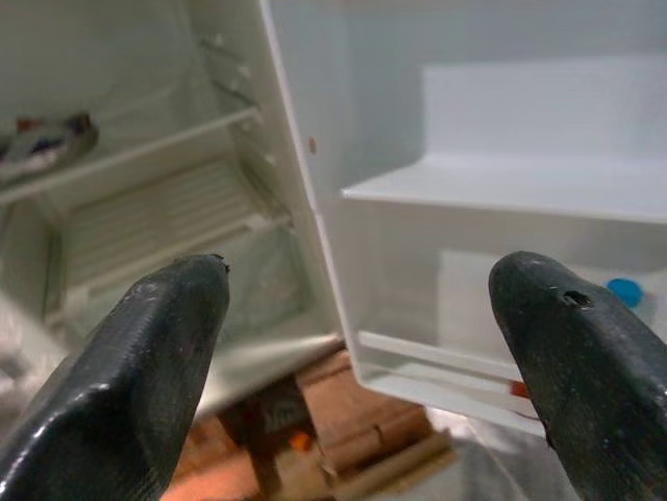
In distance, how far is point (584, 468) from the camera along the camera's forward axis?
0.069 meters

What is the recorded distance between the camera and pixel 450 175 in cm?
42.4

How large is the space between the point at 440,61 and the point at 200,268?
0.370 meters

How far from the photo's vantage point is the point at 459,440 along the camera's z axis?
86.3 cm

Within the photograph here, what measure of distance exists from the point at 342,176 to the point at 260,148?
294 millimetres

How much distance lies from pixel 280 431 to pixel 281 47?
0.788 metres

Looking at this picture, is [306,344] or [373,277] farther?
[306,344]

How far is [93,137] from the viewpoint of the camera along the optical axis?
20.94 inches

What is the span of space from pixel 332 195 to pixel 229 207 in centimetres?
34.0

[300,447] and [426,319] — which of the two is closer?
[426,319]

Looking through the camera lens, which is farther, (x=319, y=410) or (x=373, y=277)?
(x=319, y=410)

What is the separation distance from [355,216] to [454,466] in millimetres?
618

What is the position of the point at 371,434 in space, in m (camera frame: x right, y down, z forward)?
(0.061, 0.341, 0.782)

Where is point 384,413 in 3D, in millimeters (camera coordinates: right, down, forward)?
(82, 294, 763)

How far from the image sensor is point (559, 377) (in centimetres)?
7.5

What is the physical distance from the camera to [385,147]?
46.0 centimetres

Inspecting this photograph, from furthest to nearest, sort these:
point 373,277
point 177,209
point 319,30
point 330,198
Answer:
1. point 177,209
2. point 373,277
3. point 330,198
4. point 319,30

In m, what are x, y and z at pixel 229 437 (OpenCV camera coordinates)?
(-0.210, 0.361, 0.813)

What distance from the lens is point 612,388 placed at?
0.201 ft

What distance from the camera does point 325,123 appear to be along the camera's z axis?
0.407 meters

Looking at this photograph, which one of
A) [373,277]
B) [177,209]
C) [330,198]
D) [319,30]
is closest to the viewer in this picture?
[319,30]

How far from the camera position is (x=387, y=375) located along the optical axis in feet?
2.020

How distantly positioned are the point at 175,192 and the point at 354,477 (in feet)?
2.088
